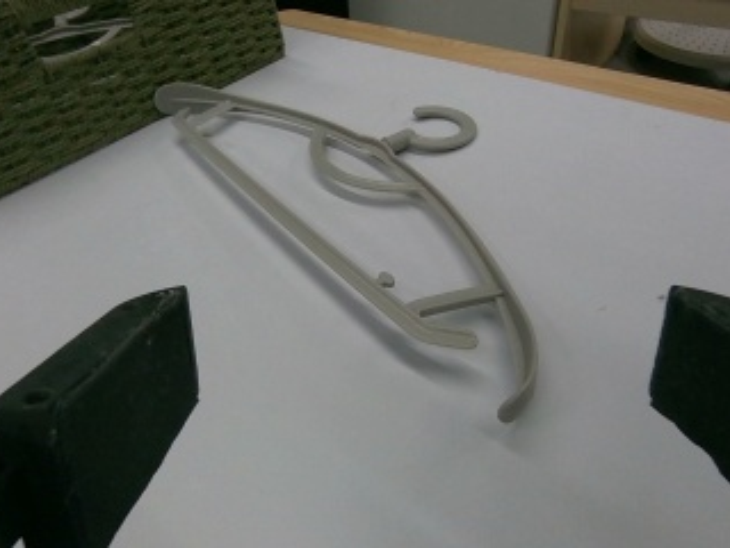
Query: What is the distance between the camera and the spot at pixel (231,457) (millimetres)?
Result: 213
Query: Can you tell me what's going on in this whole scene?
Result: A grey plastic clothes hanger lies on a white surface, between two dark gripper fingers that are open on either side. A green woven basket sits in the upper left corner. A wooden edge runs along the back of the surface.
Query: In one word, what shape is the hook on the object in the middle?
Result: Curved
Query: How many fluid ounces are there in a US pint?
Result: There are 16 US fluid ounces in a US pint.
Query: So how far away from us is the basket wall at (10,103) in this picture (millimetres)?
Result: 367
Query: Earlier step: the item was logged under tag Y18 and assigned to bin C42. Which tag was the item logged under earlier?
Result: Tag Y18
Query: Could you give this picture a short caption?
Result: Grey clothes hanger on a white surface
